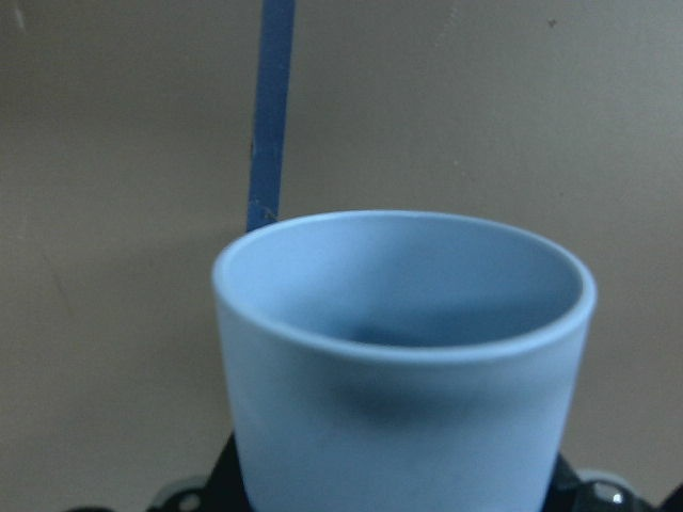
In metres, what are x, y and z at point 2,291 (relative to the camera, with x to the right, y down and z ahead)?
(-0.110, 0.012, 0.160)

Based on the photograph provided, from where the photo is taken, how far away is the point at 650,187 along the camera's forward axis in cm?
18.7

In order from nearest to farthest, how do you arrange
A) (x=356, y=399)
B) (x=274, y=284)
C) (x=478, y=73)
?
(x=356, y=399), (x=274, y=284), (x=478, y=73)

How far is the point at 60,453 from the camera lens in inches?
6.79

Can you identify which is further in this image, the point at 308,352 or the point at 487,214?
the point at 487,214

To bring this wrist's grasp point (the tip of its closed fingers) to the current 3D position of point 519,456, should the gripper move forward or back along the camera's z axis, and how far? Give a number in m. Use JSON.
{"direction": "back", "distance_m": 0.049}

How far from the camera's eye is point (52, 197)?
0.16 meters

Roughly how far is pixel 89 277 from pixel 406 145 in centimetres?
11.5

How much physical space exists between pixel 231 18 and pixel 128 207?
6.8 cm

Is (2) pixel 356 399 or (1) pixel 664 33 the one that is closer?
(2) pixel 356 399

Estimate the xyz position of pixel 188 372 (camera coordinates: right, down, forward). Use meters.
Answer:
(-0.054, 0.041, 0.174)

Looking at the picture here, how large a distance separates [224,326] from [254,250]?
0.96 inches

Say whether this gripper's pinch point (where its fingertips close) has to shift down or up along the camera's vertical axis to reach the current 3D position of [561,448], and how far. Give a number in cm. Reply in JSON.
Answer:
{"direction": "down", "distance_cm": 2.1}

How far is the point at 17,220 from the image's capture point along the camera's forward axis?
157 mm

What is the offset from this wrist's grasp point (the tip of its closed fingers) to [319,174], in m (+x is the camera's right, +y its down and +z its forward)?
(-0.020, -0.085, 0.007)

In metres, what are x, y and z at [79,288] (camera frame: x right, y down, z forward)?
(-0.087, 0.011, 0.163)

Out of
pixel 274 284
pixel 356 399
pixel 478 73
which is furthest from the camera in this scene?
pixel 478 73

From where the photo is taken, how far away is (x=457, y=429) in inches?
3.80

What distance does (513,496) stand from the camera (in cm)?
10.4

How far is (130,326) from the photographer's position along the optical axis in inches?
6.61

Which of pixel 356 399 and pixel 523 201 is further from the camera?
pixel 523 201

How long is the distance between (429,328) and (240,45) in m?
0.11

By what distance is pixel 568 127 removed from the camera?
0.582 ft

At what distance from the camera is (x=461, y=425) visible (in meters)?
0.10

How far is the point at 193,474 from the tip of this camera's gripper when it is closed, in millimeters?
73

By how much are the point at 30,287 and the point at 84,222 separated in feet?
0.09

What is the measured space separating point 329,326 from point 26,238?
0.332 feet
